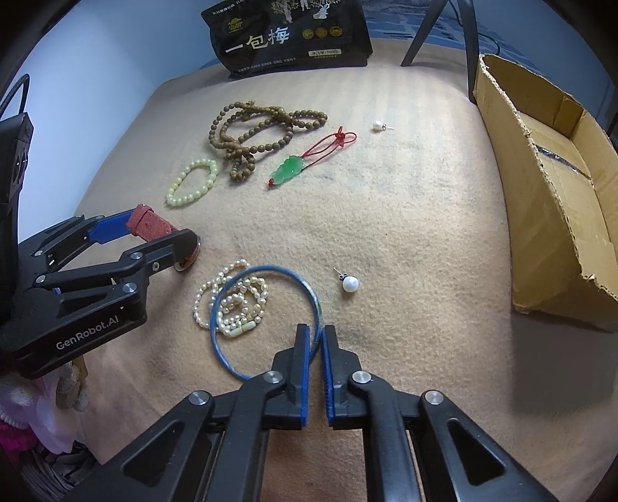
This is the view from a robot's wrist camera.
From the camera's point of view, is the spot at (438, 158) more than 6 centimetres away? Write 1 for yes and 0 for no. 1
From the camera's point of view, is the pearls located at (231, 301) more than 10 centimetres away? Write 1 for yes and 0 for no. 1
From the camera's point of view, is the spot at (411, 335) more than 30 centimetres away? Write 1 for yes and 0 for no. 0
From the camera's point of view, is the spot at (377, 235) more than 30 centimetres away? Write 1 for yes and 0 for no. 0
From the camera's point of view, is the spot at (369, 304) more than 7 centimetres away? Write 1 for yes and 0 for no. 1
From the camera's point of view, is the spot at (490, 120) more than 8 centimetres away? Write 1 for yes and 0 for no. 1
